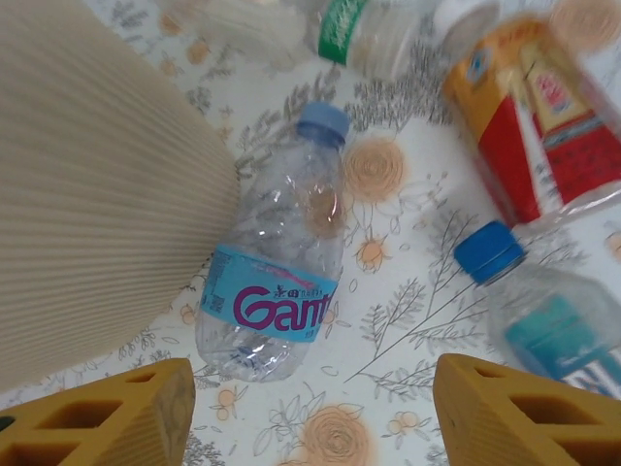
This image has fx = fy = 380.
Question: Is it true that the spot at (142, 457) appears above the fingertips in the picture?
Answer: no

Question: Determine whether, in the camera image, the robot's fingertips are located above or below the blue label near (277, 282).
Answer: below

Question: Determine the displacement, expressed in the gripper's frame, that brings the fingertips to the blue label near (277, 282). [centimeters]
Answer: left 1.8 cm / down 3.7 cm / forward 10.0 cm

